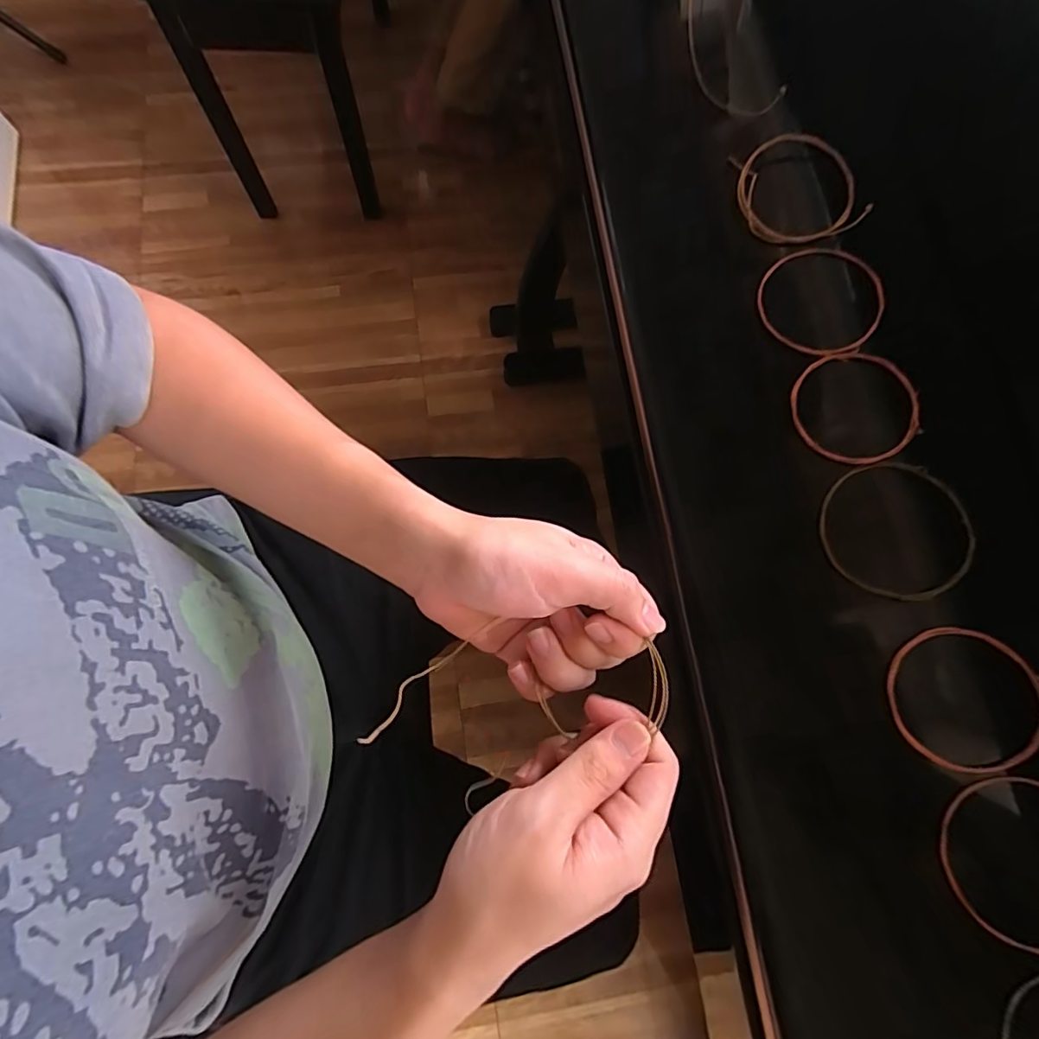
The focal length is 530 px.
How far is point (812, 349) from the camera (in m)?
0.318
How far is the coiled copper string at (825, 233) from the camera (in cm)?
34.3
